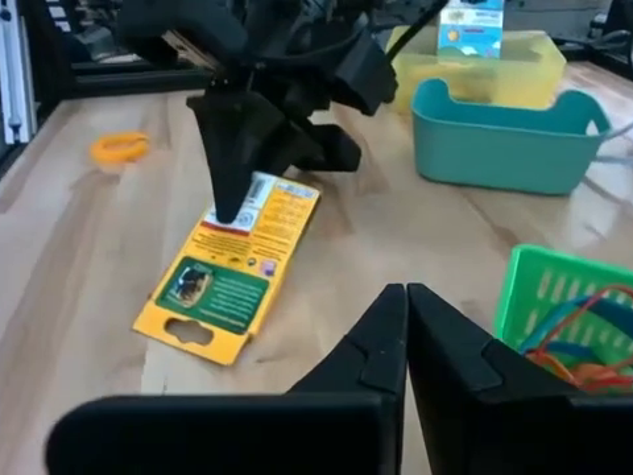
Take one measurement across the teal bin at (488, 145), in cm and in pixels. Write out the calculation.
Actual span ≈ 13.9 cm
Edges: (413, 129), (598, 146)
Apparent span = √((598 - 413)² + (146 - 129)²) = 186 px
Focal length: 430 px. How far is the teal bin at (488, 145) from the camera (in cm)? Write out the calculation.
Distance from the camera = focal length · actual span / apparent span = 430 · 13.9 / 186 = 32.1 cm
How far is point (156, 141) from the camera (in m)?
0.419
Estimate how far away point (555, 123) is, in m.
0.397
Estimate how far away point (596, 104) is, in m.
0.357
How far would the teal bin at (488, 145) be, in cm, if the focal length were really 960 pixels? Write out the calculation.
Distance from the camera = focal length · actual span / apparent span = 960 · 13.9 / 186 = 71.7 cm
